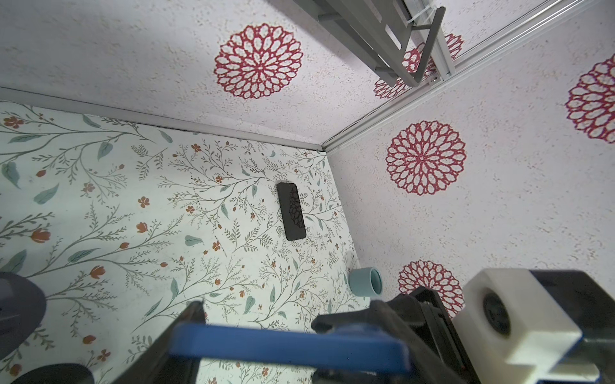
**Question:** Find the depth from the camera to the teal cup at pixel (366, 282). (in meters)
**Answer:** ~0.610 meters

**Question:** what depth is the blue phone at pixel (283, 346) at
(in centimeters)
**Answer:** ~5.4 centimeters

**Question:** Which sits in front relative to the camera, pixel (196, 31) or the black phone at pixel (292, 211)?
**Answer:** pixel (196, 31)

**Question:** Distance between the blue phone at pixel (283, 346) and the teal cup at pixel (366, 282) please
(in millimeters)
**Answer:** ~631 millimeters

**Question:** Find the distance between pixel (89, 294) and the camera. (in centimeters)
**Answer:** ~27.6 centimeters

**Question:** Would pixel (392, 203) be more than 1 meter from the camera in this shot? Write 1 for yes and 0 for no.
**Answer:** 0

